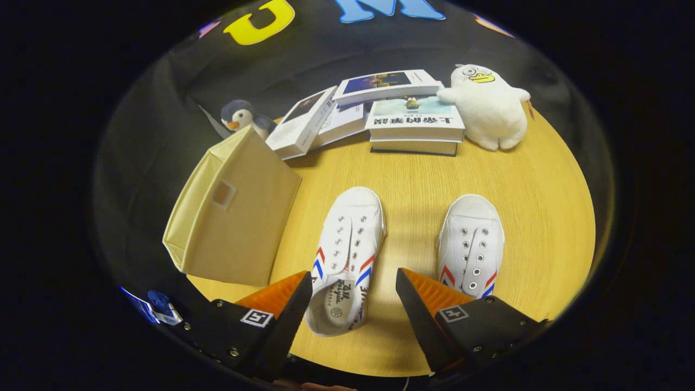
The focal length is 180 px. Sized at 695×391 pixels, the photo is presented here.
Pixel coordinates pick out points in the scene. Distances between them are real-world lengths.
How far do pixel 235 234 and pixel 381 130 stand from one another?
0.974 ft

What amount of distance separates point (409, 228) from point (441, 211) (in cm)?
5.6

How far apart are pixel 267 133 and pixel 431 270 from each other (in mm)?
543

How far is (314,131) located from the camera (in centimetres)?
35.0

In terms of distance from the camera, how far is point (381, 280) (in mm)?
215

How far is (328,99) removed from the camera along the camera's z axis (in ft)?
1.262

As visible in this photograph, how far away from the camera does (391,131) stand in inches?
10.51

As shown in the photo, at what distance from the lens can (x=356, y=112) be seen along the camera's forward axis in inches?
12.72

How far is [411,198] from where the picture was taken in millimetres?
264

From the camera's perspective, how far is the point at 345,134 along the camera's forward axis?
34.5cm

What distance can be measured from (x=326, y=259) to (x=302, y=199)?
0.181m

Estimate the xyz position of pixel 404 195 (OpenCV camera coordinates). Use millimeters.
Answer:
(80, -13, 272)

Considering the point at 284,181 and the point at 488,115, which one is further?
the point at 284,181

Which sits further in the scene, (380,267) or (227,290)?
(227,290)

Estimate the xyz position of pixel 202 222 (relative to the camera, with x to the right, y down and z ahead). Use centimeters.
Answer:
(-18.9, 2.9, 16.3)

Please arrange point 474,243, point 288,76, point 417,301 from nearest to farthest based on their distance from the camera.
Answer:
1. point 417,301
2. point 474,243
3. point 288,76

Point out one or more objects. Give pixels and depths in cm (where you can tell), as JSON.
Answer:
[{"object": "beige fabric storage box", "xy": [233, 217], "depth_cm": 21.7}, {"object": "small penguin toy", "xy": [242, 117], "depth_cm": 35.7}, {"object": "white plush duck", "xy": [488, 106]}, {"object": "round wooden table", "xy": [423, 178], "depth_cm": 27.4}]

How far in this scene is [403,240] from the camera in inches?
9.22
